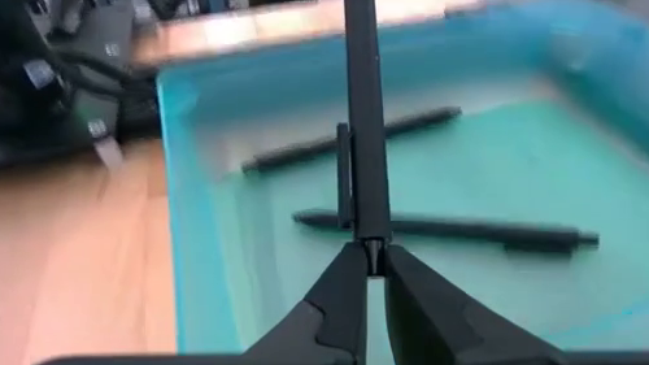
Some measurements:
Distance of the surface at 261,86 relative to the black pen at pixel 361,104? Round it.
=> About 14cm, straight-line.
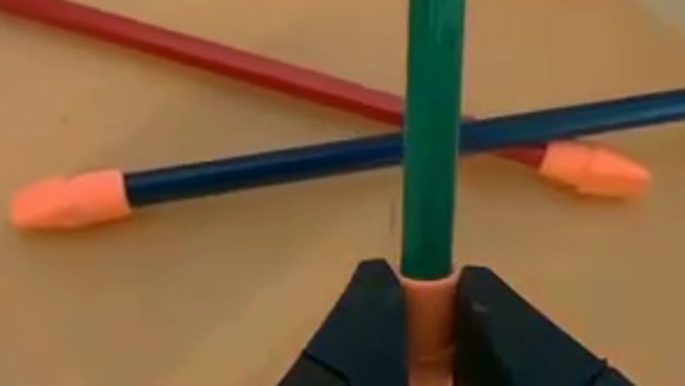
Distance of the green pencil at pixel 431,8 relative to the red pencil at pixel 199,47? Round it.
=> About 10cm, straight-line.
